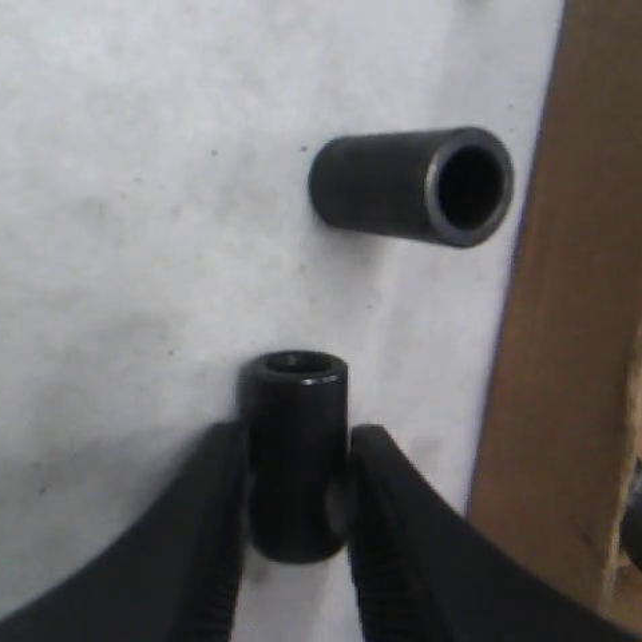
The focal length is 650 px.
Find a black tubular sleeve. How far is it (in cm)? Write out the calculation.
Pixel: (297, 399)
Edges: (292, 351), (292, 563)
Apparent span = 563 - 351 = 212 px
Physical span ~ 3.6 cm
Depth = focal length * physical span / apparent span = 650 * 3.6 / 212 = 11.0 cm
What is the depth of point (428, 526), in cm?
8.3
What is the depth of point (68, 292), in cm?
10.0
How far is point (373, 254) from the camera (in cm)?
12.6
